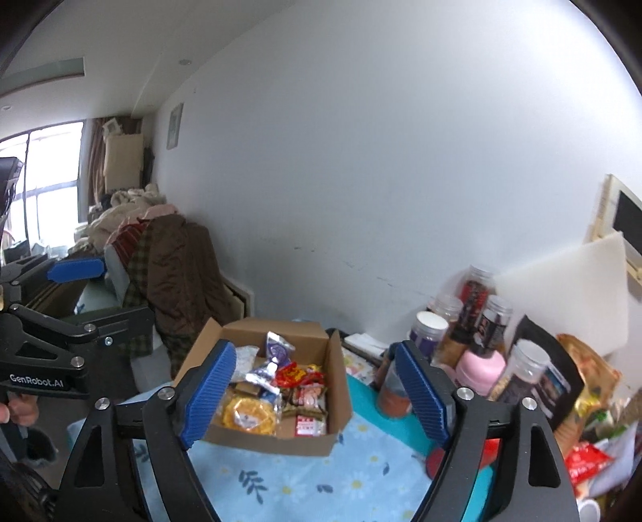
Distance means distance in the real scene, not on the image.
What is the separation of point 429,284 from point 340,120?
0.505 metres

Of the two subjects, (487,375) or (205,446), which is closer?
(205,446)

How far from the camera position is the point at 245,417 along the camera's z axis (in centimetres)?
34.1

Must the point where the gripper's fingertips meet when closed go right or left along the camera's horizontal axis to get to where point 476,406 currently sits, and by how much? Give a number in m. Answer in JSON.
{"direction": "right", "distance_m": 0.055}

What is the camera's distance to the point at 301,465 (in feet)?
1.018

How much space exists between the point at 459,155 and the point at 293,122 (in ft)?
1.798

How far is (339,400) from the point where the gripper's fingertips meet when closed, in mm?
275

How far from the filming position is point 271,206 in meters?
0.863

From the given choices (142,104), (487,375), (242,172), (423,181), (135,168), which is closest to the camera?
(487,375)

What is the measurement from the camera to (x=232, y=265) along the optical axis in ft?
3.697

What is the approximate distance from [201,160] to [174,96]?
1.207 m

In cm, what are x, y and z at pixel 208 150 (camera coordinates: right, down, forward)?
(-60.1, -68.3, 115.2)

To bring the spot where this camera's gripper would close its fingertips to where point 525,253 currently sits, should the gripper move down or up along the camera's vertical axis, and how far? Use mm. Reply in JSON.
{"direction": "up", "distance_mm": 78}

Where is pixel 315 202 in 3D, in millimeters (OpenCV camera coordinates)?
(-2, -214, 722)

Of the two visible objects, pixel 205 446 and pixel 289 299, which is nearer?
pixel 205 446

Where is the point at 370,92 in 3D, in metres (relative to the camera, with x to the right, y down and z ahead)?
(0.143, -0.484, 0.520)

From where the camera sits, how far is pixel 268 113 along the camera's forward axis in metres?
0.790

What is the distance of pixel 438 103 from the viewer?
1.366 ft

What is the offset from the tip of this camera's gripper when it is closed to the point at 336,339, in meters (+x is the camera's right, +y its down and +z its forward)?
(0.037, 0.091, 0.337)

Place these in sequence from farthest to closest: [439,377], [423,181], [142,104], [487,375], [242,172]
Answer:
[142,104], [242,172], [423,181], [487,375], [439,377]

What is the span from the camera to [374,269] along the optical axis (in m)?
0.631

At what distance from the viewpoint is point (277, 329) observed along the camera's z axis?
55.0 centimetres

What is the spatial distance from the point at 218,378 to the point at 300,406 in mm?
341

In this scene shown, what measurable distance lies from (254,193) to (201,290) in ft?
1.455

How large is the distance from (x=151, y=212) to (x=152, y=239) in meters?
0.596

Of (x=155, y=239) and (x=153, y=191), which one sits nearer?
(x=155, y=239)

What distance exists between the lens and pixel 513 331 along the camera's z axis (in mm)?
374
